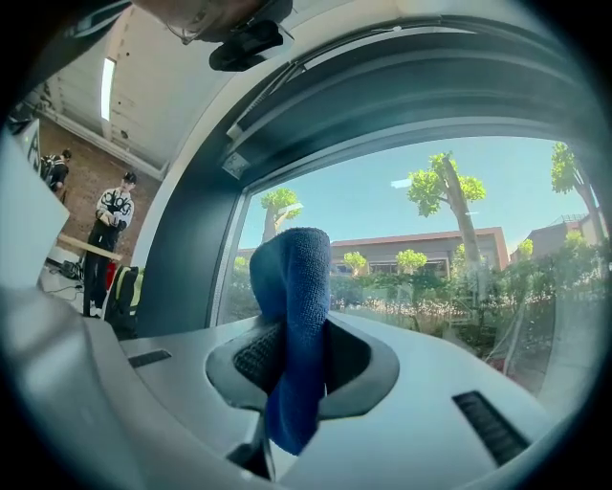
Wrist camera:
[request] how far between the point at x=274, y=324 and the point at x=397, y=154
I need it in centimeters. Return JSON.
[reply] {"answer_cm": 23.0}
[request] Looking at this photo, what's the depth of the point at x=276, y=177? I need it in centimeters. Return JSON.
[reply] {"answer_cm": 24.9}
[request] What's the camera's distance to the point at x=397, y=154? I need it in centimeters. Return JSON.
[reply] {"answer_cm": 15.5}
[request] How far back from the lens is the point at x=363, y=187? I need it in centimeters. Return JSON.
[reply] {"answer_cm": 17.5}
[request] Which has the lower depth value, the point at x=381, y=152 or the point at x=274, y=324? Return JSON.
[reply] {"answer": "point at x=274, y=324"}
